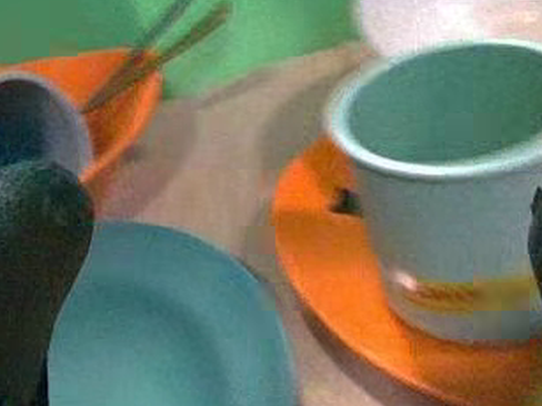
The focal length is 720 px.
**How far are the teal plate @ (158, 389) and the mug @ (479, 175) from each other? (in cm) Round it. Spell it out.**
Fifteen centimetres

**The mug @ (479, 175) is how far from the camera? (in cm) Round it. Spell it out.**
Twenty-one centimetres

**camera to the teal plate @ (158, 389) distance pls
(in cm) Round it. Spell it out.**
Twenty-eight centimetres

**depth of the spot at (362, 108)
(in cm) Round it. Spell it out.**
Twenty-five centimetres

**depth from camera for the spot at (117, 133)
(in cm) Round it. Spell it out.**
Forty centimetres

